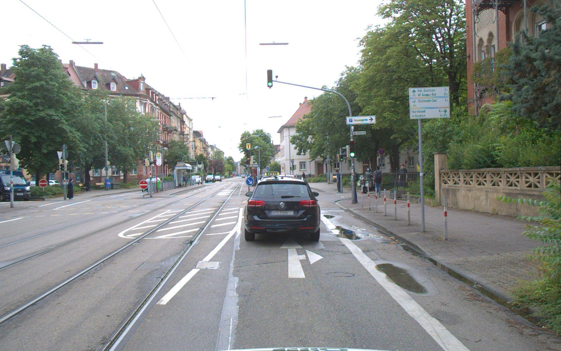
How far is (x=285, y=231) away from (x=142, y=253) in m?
2.97

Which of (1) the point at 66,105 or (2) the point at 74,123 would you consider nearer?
(1) the point at 66,105

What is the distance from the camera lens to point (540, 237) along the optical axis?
195 inches

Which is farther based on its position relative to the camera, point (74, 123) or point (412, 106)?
point (74, 123)

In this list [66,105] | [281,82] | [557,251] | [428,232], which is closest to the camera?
[557,251]

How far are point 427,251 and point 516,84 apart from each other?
4.10 metres

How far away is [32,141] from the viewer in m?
41.6

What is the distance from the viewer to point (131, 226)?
49.1 feet

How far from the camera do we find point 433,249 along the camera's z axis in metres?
9.79

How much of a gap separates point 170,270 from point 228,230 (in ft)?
18.5

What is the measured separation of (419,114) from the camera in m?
12.0

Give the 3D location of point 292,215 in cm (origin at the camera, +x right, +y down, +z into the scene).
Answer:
(17, 86, 1007)

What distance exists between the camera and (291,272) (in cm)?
770

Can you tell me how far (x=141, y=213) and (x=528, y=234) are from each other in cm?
1813

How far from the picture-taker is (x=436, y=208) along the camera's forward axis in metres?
17.4

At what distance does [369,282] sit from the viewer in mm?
6965

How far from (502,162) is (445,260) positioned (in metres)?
6.90

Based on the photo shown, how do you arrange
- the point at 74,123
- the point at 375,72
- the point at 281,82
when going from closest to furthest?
the point at 281,82 → the point at 375,72 → the point at 74,123

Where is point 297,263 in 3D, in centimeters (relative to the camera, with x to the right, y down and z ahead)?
(23, 156, 852)

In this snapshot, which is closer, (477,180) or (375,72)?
(477,180)

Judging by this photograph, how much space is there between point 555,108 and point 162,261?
790cm

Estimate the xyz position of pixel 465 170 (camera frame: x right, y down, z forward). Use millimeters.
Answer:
(6321, -71, 16504)

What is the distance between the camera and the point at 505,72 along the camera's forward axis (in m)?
10.5
